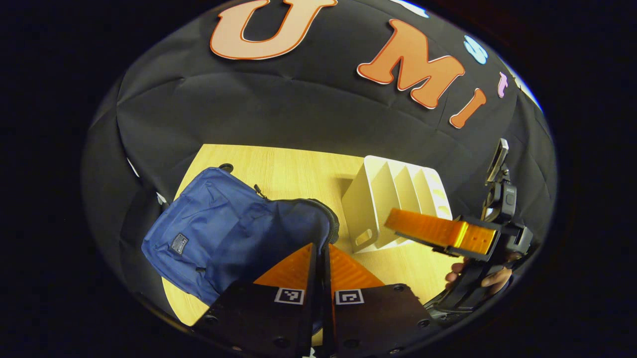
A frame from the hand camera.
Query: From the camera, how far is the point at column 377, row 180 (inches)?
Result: ~18.0 in
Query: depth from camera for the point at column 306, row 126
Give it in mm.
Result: ~510 mm
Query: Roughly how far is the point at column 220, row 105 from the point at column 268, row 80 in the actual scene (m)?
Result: ~0.178 m
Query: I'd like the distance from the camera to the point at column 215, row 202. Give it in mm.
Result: ~299 mm
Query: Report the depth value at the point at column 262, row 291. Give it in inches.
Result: ~2.4 in
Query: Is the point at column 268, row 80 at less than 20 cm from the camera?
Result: Nope
